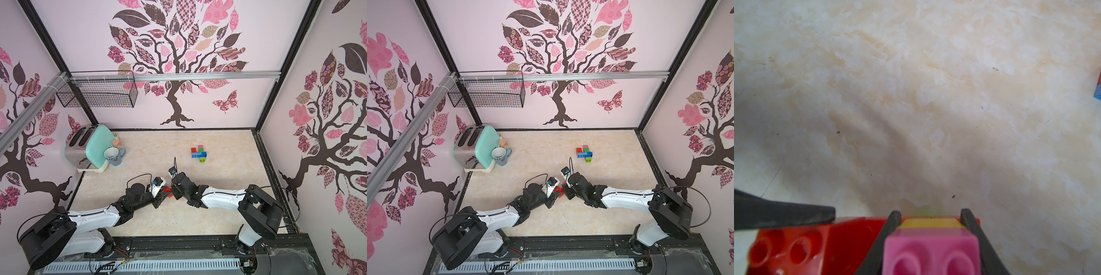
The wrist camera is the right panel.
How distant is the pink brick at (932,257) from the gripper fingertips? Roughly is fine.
4 centimeters.
